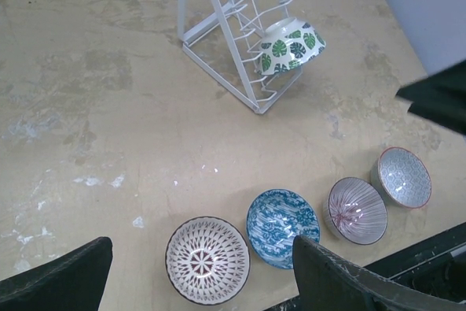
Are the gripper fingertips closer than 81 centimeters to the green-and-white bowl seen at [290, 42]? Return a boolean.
true

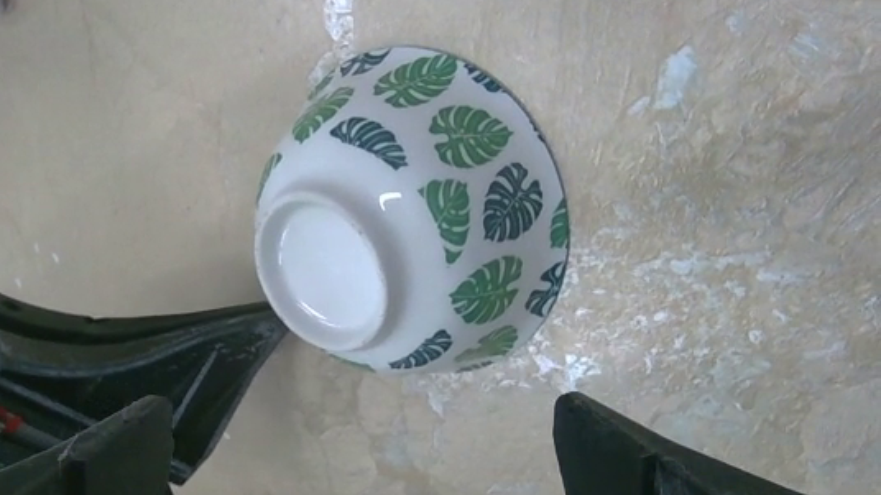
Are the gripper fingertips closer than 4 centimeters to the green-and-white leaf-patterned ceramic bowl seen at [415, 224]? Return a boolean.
false

